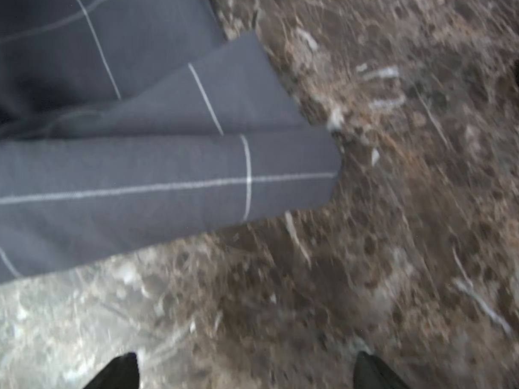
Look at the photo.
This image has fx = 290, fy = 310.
Project the fingertip-to-fabric located at column 62, row 21 vector onto the approach axis: how long is it? 10.4 cm
To get the tool pointing straight at the fabric located at column 62, row 21, which way do I go and by how much? 9.2 cm to the left and 10.0 cm up
